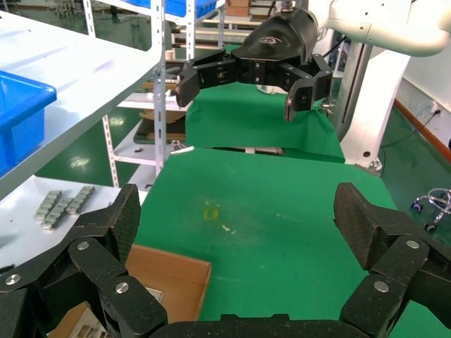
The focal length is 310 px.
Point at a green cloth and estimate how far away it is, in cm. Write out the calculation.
Pixel: (233, 119)
Endpoints: (187, 111), (331, 127)
Span in the image = √((331 - 187)² + (127 - 111)²) = 145 px
Physical span ≈ 64.4 cm
Depth = focal length · physical span / span in the image = 310 · 64.4 / 145 = 137.7 cm
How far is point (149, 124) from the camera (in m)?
2.124
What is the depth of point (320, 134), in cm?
136.0
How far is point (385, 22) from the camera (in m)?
0.508
